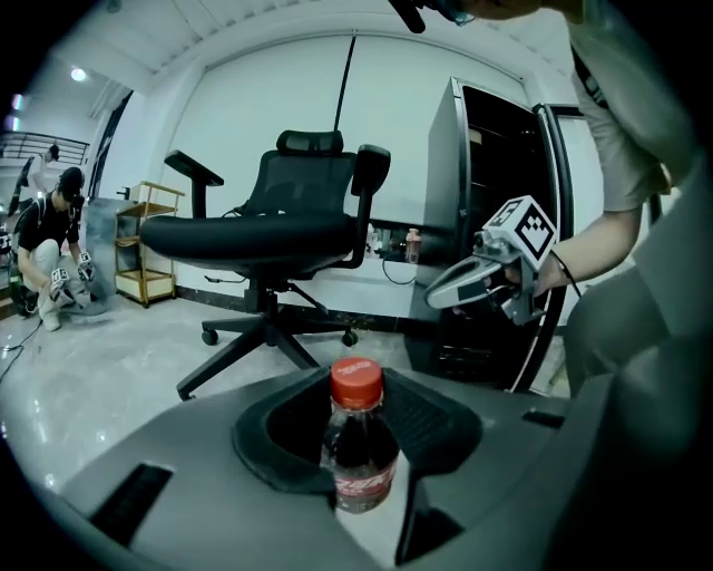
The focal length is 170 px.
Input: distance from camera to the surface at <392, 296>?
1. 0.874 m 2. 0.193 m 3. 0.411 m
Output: 1. 0.874 m
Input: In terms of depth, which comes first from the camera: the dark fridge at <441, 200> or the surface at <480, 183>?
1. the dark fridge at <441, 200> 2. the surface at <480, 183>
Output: 1. the dark fridge at <441, 200>
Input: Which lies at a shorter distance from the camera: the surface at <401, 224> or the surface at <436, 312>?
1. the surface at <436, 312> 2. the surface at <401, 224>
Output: 1. the surface at <436, 312>
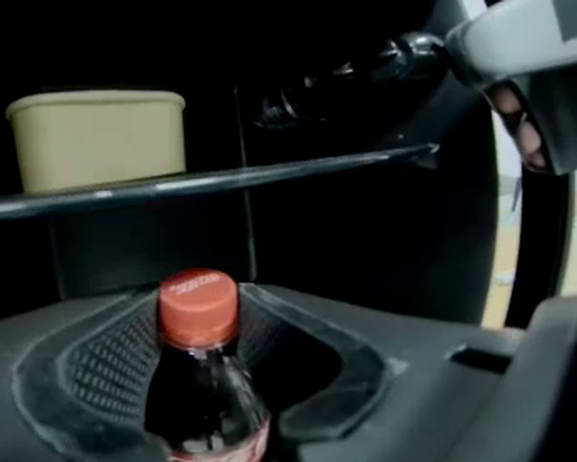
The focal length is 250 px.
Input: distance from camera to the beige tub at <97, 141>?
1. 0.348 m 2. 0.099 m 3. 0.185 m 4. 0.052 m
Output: 2. 0.099 m
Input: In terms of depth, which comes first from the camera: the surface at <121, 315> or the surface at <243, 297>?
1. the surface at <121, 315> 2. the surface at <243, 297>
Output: 1. the surface at <121, 315>
